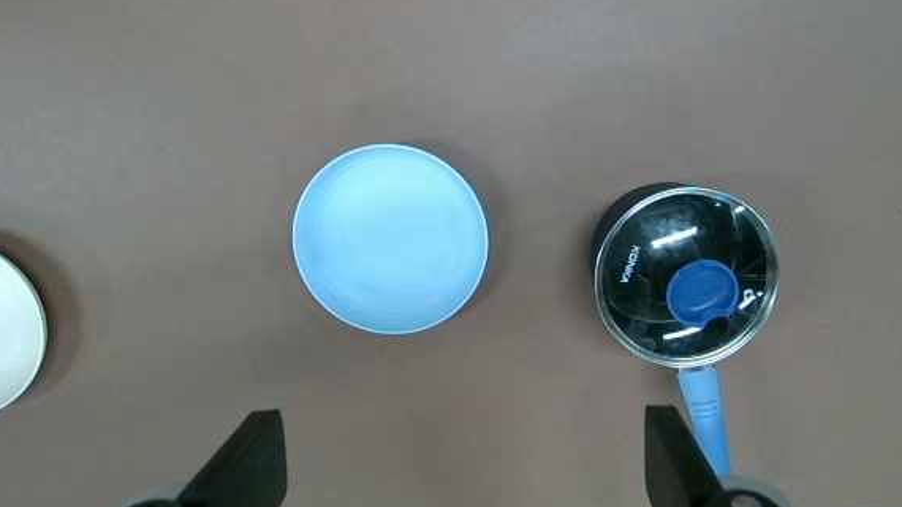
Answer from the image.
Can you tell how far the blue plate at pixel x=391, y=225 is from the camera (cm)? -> 63.7 cm
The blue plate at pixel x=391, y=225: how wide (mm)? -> 196 mm
